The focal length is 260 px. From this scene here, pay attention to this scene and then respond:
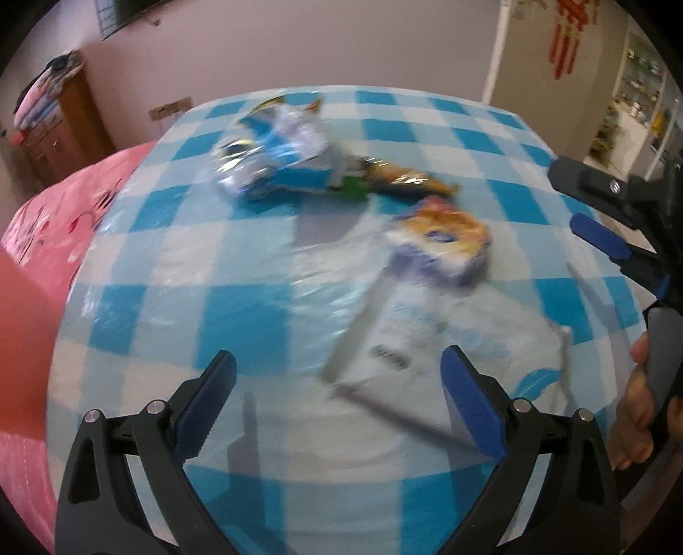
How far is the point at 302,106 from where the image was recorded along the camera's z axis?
0.973ft

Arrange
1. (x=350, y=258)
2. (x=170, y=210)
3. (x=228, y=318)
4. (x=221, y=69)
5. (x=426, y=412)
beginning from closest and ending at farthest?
(x=426, y=412), (x=228, y=318), (x=350, y=258), (x=170, y=210), (x=221, y=69)

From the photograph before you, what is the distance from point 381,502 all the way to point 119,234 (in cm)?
29.6

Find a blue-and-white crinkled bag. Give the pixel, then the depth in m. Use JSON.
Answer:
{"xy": [278, 160], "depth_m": 0.177}

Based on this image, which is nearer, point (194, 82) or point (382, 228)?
point (382, 228)

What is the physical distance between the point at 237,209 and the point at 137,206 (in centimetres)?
13.1

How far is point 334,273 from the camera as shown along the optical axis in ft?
0.531

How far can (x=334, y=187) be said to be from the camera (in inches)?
6.90

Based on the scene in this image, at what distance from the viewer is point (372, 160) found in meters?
0.199

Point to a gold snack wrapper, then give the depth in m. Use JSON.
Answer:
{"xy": [406, 177], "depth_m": 0.189}

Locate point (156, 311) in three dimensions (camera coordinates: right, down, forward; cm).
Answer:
(-12.4, 2.3, 14.9)

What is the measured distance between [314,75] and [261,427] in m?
1.452

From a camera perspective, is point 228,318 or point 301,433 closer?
point 301,433

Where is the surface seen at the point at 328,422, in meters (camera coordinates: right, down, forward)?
(-0.005, 0.072, 0.118)

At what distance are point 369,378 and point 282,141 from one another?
166 mm

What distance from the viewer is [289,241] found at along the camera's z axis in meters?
0.175

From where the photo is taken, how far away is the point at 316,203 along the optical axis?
0.639 ft

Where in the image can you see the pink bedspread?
(51,231)

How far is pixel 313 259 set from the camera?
0.168 meters

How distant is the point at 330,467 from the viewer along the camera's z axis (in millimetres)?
105

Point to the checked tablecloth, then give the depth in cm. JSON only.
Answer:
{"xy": [239, 316], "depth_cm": 14.8}
